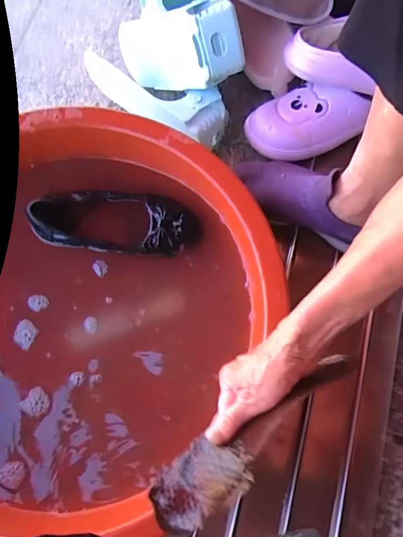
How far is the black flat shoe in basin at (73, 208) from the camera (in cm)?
53.5
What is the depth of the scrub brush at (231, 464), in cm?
35.5
